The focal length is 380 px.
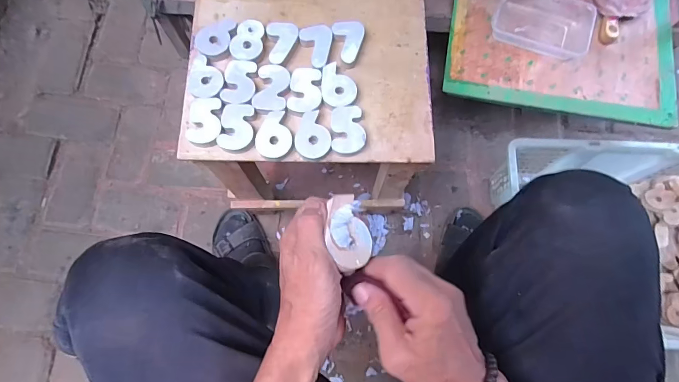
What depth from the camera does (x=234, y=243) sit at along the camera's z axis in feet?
2.513

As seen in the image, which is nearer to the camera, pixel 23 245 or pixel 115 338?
pixel 115 338

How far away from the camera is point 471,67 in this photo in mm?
690

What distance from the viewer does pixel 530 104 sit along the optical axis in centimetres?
69.3

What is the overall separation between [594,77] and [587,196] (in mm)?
486

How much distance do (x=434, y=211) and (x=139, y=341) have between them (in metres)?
0.670

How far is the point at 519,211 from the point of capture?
0.366 m

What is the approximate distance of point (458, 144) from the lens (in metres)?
0.892

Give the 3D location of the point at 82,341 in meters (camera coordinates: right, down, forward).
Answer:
(-0.190, 0.111, 0.281)

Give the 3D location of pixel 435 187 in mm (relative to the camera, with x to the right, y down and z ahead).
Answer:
(217, -8, 860)

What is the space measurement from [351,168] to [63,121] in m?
0.696

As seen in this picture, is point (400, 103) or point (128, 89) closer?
point (400, 103)

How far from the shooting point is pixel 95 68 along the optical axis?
959 millimetres

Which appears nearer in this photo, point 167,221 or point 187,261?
point 187,261

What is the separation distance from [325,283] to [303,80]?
1.006 feet

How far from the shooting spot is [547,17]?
0.716 meters

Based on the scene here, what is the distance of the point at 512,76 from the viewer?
68.8 cm

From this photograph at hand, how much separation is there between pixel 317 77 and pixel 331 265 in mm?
294

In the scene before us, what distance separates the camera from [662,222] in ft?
2.575

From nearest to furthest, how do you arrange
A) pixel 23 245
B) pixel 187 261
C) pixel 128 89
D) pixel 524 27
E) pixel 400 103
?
pixel 187 261
pixel 400 103
pixel 524 27
pixel 23 245
pixel 128 89

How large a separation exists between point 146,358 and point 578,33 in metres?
0.823

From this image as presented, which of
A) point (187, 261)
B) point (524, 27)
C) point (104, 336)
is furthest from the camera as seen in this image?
point (524, 27)

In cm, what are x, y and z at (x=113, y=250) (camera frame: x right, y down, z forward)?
(-18.3, 4.8, 30.8)
